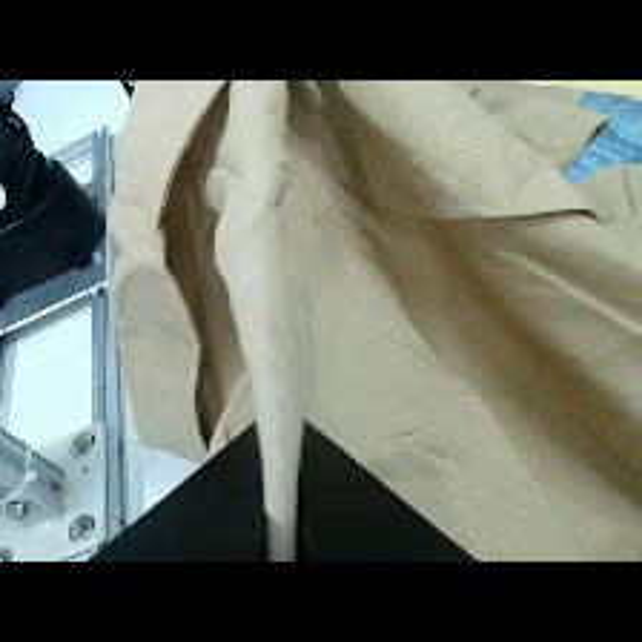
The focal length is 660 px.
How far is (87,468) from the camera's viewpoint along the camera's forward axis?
0.526 metres

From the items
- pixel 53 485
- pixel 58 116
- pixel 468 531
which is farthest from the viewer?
pixel 58 116

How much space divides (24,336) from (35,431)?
5.32 inches

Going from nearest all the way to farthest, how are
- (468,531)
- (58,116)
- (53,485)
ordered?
(468,531)
(53,485)
(58,116)

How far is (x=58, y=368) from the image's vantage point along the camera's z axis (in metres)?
0.617

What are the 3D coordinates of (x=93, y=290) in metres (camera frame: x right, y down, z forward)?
(-0.184, -0.065, 0.649)

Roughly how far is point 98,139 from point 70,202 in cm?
24.0

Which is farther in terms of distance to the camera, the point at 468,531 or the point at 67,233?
the point at 67,233

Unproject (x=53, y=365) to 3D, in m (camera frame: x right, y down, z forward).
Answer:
(-0.214, 0.008, 0.624)

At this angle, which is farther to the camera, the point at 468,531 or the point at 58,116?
the point at 58,116

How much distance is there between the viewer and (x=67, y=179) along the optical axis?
65.5 cm

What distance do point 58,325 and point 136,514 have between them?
0.848 feet

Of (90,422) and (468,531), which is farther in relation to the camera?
(90,422)

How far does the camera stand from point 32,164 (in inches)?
24.44

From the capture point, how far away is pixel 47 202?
24.84 inches

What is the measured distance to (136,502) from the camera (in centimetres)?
48.7

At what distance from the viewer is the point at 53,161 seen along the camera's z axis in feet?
2.131

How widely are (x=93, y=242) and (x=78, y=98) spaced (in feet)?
1.373

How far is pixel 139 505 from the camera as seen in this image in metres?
0.483

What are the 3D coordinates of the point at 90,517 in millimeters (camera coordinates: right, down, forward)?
(-142, 121, 495)

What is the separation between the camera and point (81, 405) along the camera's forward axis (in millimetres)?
573

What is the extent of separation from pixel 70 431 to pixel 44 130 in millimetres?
593

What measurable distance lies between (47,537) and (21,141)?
35.7 centimetres
